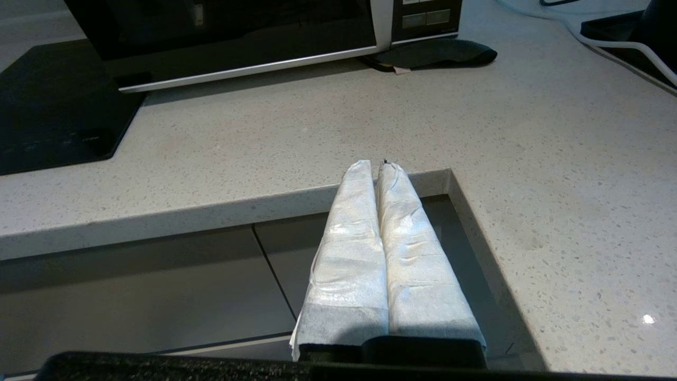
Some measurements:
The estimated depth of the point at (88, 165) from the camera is 40.6 cm.
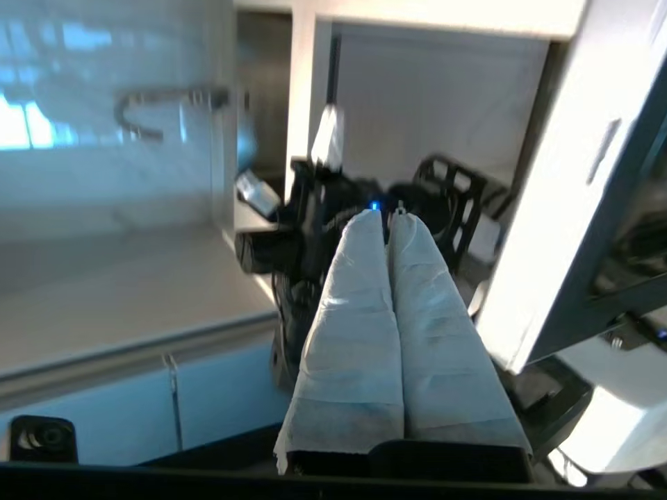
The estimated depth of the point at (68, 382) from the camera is 94.5 cm.
